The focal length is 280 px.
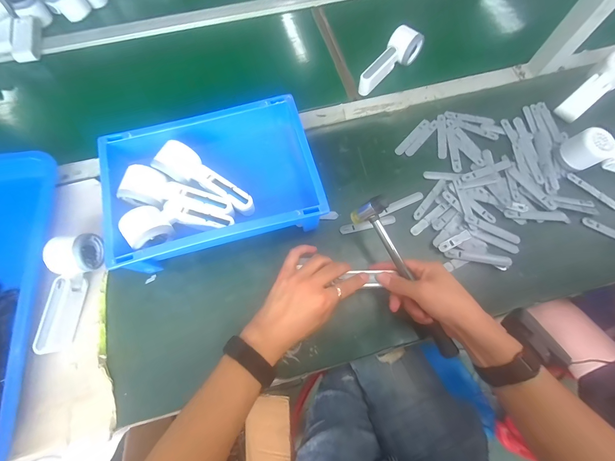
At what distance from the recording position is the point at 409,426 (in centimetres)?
46.2

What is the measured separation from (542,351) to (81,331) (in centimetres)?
61.7

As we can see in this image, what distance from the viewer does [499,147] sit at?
0.51m

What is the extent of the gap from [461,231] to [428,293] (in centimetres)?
16.7

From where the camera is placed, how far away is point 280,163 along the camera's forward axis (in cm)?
46.3

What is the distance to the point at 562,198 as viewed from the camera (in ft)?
1.56

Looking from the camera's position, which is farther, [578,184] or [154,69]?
[154,69]

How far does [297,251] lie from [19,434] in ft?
1.44

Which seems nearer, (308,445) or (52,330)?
(52,330)

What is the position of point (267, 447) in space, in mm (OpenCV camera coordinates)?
(-99, 533, 680)

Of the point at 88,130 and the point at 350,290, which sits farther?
the point at 88,130

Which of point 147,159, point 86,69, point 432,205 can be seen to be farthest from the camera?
point 86,69

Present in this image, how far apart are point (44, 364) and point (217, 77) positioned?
0.69 metres

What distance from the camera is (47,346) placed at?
15.01 inches

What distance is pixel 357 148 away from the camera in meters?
0.52

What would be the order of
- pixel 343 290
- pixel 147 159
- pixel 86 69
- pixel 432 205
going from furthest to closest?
pixel 86 69 → pixel 432 205 → pixel 147 159 → pixel 343 290

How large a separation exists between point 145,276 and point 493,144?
649mm

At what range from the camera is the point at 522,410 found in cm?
31.9

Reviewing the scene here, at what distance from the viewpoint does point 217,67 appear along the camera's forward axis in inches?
28.06

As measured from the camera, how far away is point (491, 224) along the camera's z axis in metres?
0.46

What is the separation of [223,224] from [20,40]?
639 mm

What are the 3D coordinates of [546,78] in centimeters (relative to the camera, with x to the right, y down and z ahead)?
(50.6, -32.1, 58.4)

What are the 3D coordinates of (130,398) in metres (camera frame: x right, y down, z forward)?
(-0.251, 0.237, 0.392)
